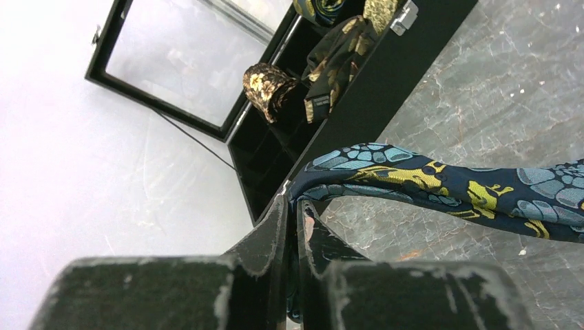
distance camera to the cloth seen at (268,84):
440 millimetres
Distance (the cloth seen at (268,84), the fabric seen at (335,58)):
157 millimetres
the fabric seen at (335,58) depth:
305 millimetres
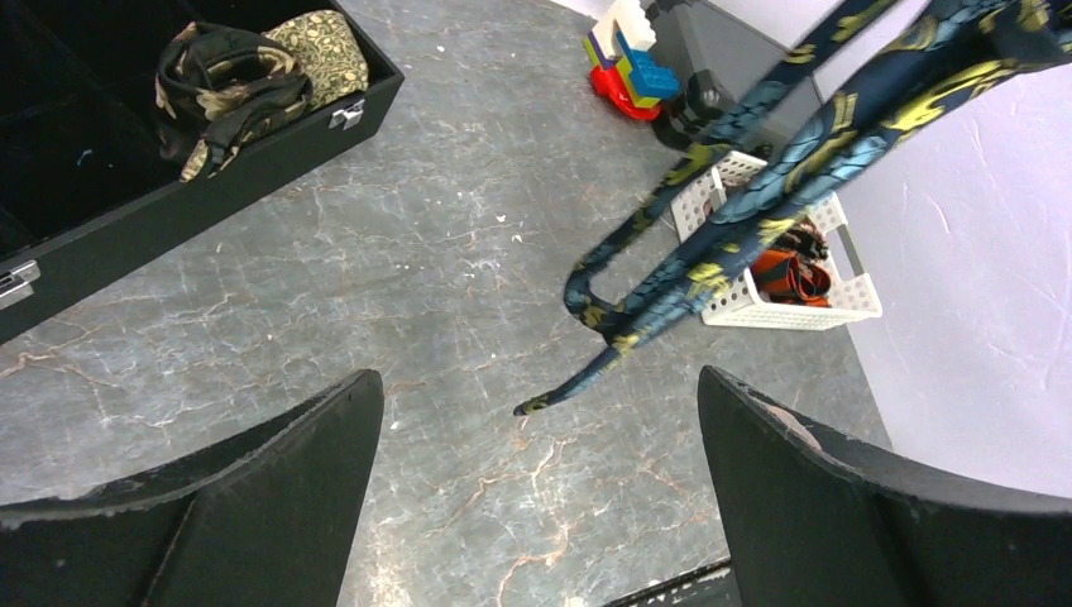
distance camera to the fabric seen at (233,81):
333 millimetres
